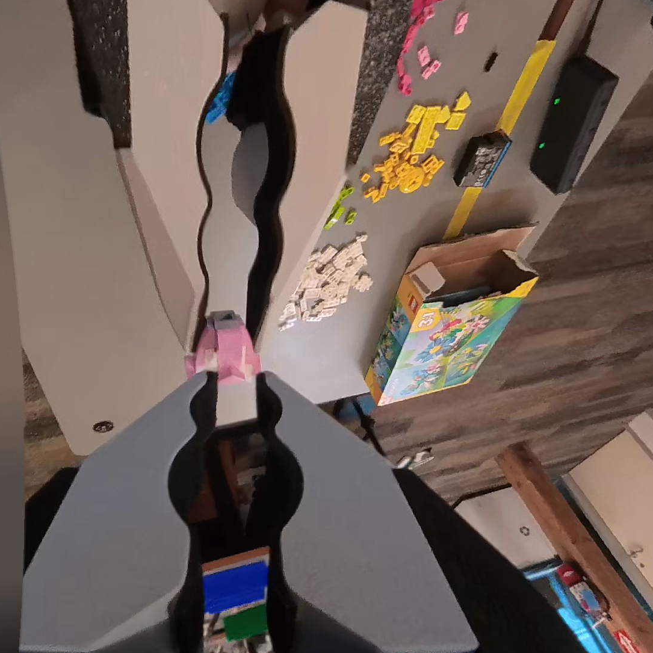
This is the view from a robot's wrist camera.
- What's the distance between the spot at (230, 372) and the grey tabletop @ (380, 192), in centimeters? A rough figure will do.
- roughly 51 centimeters
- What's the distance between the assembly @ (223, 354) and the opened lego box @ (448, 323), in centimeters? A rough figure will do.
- roughly 67 centimeters
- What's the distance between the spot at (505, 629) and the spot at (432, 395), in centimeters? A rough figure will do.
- roughly 272 centimeters
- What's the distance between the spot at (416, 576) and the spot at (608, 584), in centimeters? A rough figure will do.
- roughly 396 centimeters
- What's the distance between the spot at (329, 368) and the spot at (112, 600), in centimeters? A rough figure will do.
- roughly 81 centimeters
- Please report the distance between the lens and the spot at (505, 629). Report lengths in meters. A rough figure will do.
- I'd say 0.06 meters.
